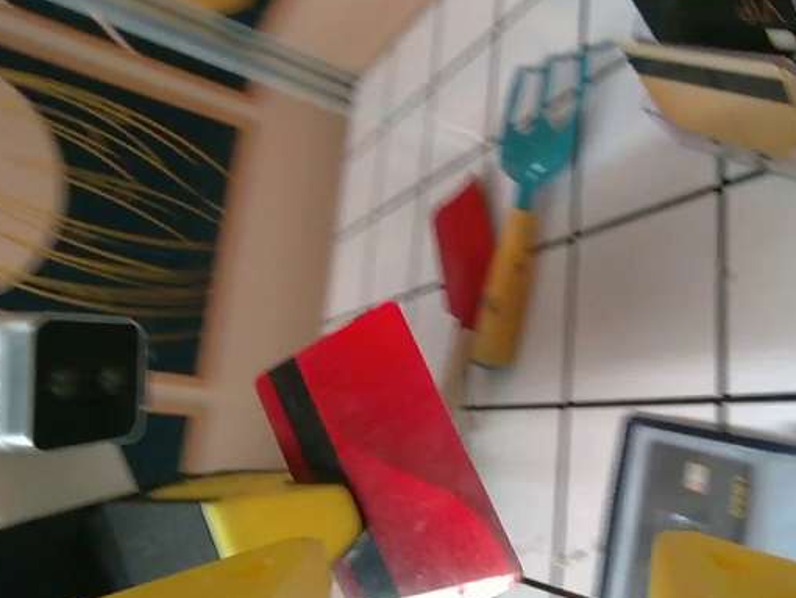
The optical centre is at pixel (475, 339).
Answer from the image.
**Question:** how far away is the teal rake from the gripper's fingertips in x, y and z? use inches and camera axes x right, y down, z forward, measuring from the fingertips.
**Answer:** (1.1, -4.9, 11.5)

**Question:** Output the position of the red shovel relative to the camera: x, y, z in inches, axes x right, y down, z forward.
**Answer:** (-0.3, -2.6, 17.4)

